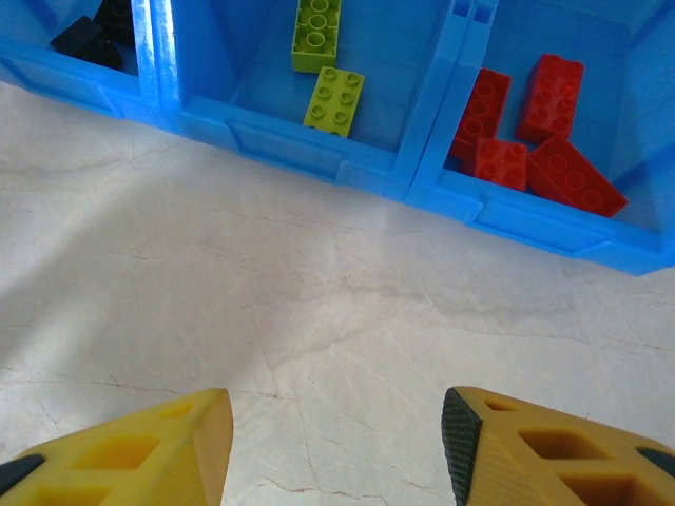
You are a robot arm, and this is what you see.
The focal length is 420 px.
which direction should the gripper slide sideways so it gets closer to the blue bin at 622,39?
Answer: Right
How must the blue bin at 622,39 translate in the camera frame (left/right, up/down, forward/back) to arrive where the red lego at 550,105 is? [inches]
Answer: Left: 3.2 inches, down: 2.7 inches, back: 1.7 inches
